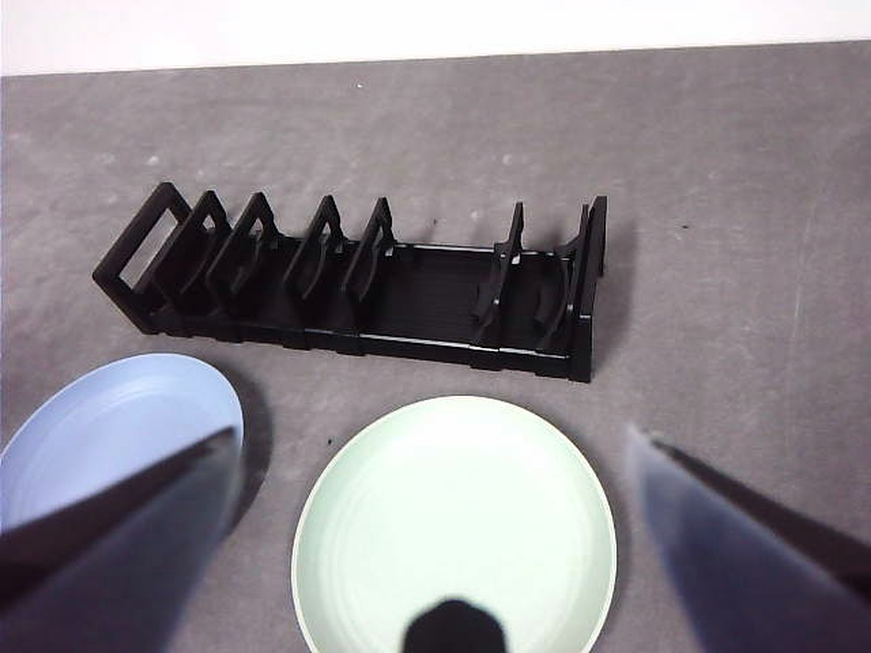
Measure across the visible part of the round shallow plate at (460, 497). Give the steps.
Real size ≈ 20.3 cm
Edge pixels: (298, 525), (613, 525)
Size in the image = 613 − 298 = 315 px
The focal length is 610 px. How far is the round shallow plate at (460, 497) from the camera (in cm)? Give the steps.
Depth = focal length × real size ÷ size in the image = 610 × 20.3 ÷ 315 = 39.3 cm
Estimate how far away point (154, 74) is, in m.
0.856
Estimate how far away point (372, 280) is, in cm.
52.4
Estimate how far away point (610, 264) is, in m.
0.520
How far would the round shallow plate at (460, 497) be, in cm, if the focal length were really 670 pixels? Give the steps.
Depth = focal length × real size ÷ size in the image = 670 × 20.3 ÷ 315 = 43.2 cm
